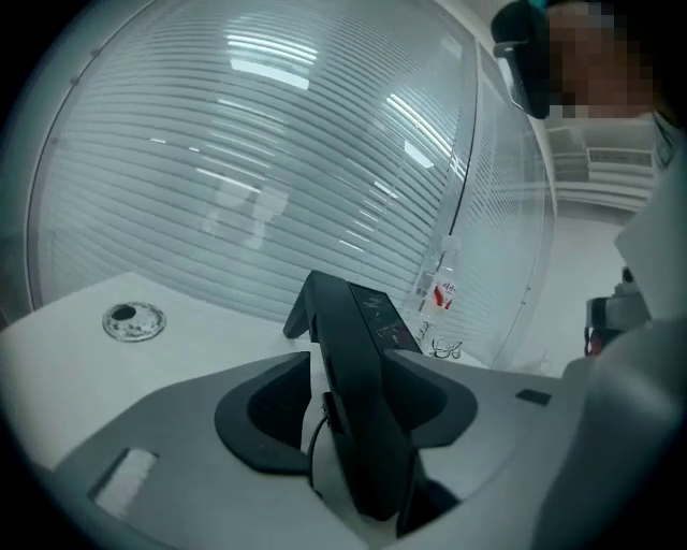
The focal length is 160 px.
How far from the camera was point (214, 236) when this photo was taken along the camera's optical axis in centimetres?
20.3

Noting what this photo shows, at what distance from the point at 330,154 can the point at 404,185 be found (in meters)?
0.163

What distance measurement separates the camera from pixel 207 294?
22.0 centimetres

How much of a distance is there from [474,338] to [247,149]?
3.024ft

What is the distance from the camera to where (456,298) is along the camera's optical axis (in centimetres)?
42.5

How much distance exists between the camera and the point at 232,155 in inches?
7.13

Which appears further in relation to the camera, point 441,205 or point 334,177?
point 441,205

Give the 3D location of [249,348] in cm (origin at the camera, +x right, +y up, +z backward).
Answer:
(-14.8, -11.5, -22.1)

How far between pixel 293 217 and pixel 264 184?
69 mm

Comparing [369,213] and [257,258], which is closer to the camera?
[257,258]

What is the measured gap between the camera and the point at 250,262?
0.769ft

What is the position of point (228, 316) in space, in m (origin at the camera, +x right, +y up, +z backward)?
(-0.193, -0.069, -0.233)

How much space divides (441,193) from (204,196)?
482 millimetres

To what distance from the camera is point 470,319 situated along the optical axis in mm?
496

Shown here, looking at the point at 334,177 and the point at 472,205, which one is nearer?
the point at 334,177

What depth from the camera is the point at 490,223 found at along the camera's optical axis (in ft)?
1.365

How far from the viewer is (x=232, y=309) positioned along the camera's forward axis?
9.47 inches
